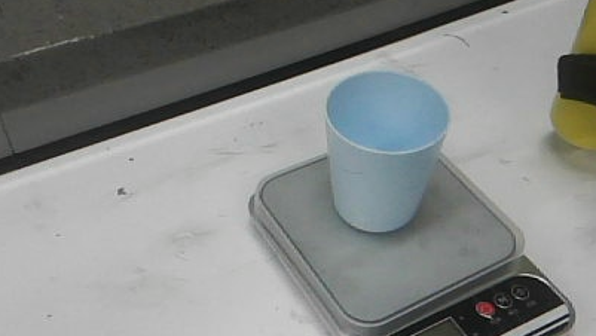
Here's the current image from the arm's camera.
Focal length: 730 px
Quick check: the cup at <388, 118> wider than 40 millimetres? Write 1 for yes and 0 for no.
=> 1
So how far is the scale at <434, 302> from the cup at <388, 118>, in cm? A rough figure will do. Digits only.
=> 12
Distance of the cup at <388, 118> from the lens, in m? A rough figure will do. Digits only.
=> 0.47
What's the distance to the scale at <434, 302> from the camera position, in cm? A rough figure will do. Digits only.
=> 45
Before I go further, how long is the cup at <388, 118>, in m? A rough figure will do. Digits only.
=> 0.10
